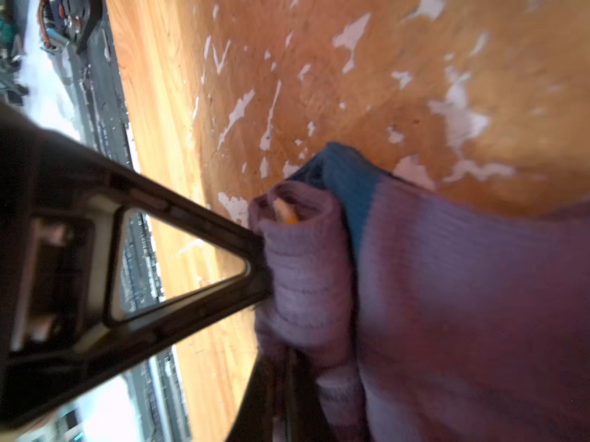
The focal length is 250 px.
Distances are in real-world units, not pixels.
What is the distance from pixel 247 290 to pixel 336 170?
0.164 feet

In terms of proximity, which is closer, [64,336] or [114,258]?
[64,336]

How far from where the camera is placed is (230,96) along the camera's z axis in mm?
125

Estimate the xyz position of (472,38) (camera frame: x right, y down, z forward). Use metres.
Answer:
(0.048, -0.046, 0.069)

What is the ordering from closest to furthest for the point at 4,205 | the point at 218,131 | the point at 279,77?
the point at 4,205
the point at 279,77
the point at 218,131

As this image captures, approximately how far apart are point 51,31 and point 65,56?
0.03 metres

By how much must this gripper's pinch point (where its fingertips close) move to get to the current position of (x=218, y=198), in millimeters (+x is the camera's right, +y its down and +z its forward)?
(-38, -60, 46)

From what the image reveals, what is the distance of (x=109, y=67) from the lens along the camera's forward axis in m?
0.21

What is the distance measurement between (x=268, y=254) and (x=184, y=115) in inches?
4.53

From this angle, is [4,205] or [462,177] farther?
[462,177]

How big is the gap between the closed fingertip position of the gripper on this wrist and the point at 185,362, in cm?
13.2

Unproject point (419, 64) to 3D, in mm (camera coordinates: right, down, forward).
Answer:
(38, -45, 77)

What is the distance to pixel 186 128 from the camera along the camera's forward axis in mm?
151

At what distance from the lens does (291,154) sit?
0.11 meters

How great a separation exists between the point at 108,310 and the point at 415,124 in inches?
4.41

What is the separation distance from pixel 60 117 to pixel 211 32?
0.34 meters

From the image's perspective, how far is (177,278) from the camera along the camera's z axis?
0.588ft

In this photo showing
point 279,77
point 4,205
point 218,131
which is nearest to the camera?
point 4,205

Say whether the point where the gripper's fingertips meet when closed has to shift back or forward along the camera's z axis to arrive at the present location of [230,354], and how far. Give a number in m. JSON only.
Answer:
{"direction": "forward", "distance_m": 0.057}

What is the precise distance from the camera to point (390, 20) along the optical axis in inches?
3.14

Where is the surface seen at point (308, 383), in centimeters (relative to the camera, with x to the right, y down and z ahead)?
(0.4, 4.4, 7.3)

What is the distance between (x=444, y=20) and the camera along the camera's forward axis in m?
0.07

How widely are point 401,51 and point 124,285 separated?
0.29 m

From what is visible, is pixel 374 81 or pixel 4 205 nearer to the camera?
pixel 4 205

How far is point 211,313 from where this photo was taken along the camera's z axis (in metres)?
0.08

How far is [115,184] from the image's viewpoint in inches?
2.46

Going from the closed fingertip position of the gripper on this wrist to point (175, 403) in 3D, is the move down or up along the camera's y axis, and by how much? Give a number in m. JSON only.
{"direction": "down", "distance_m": 0.103}
